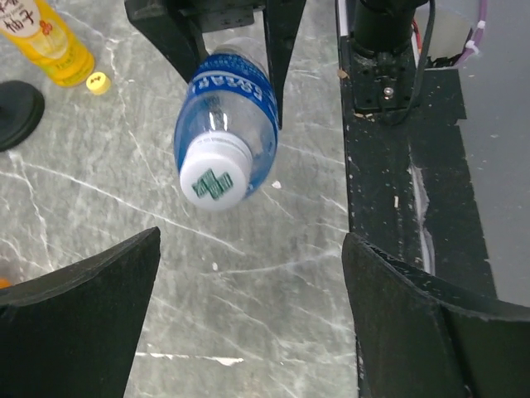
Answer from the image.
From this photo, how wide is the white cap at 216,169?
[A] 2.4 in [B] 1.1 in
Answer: [B]
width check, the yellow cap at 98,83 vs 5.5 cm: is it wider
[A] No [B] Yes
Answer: [A]
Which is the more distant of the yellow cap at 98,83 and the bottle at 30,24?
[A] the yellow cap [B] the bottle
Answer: [A]
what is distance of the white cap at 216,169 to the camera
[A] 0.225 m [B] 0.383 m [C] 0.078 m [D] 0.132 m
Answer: [D]
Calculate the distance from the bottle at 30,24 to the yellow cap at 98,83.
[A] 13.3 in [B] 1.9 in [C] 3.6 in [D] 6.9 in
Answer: [C]
